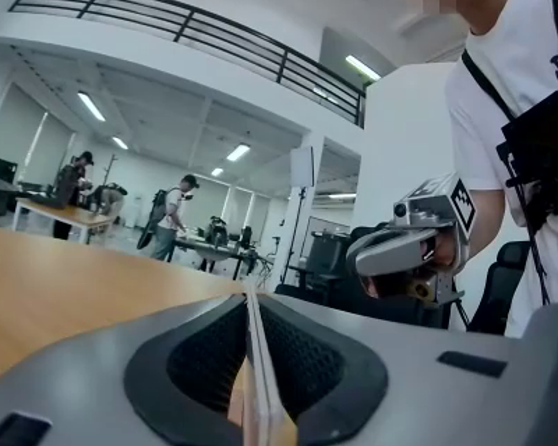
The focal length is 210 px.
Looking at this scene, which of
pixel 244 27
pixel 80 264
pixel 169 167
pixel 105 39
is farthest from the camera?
pixel 169 167

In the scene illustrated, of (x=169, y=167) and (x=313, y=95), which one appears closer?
(x=313, y=95)

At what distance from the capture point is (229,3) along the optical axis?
205.4cm

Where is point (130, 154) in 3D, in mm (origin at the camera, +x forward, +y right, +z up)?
(4242, -3651, 1664)

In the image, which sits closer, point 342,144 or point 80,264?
point 80,264

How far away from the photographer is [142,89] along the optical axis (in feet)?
7.703

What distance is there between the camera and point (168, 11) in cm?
165.1

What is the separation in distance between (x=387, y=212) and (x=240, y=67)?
242.2 cm

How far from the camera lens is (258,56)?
2283mm

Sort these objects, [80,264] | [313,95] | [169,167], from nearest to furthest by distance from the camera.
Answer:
1. [80,264]
2. [313,95]
3. [169,167]

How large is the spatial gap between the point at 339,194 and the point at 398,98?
275.5cm

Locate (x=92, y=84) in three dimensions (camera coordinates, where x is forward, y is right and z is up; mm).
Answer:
(2109, -2895, 2162)

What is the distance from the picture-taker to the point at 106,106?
110.83 inches

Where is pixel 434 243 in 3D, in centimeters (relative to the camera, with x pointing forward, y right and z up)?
(21.1, 16.9, -2.5)

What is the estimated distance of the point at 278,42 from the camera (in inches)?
91.02

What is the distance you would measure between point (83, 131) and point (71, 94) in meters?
1.543

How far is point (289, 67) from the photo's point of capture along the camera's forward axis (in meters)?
2.512

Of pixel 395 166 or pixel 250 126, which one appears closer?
pixel 395 166

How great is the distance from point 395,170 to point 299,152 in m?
1.339

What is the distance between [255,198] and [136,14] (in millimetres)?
4393

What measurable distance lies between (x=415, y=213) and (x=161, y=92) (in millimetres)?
3416

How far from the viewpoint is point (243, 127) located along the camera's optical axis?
3208 millimetres

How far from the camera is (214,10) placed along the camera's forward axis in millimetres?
1974
